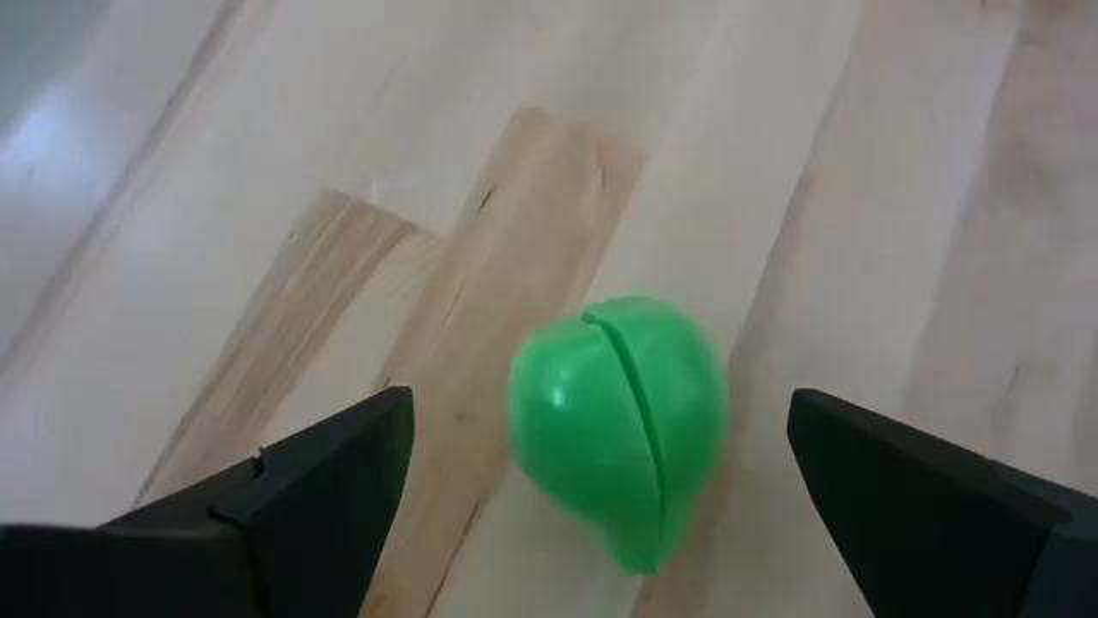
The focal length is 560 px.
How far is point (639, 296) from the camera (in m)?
0.16
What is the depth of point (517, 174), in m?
0.17
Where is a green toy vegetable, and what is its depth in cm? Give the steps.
Pixel: (615, 393)
Edge pixels: (539, 330), (701, 486)
Span in the image = √((701 - 539)² + (486 - 330)²) = 225 px
Real span ≈ 4.9 cm
Distance from the camera = focal length · real span / span in the image = 560 · 4.9 / 225 = 12.2 cm
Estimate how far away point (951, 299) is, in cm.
16.0
